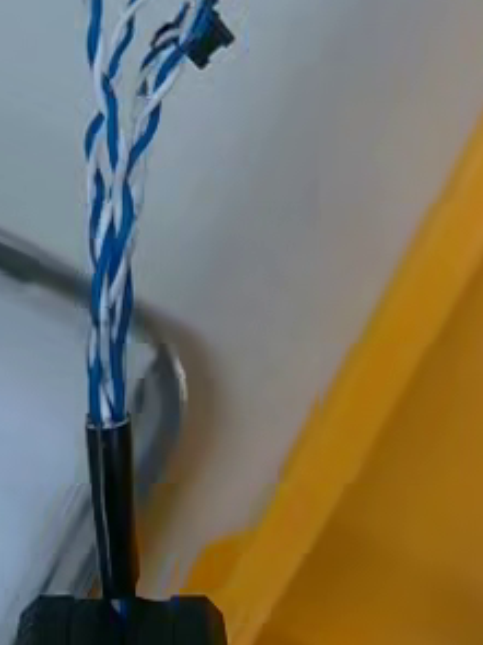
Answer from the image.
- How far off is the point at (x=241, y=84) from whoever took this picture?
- Approximately 29 cm
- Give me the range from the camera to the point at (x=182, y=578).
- Approximately 33 cm
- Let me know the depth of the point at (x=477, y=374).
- Approximately 32 cm
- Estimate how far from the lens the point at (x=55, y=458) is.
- Approximately 31 cm
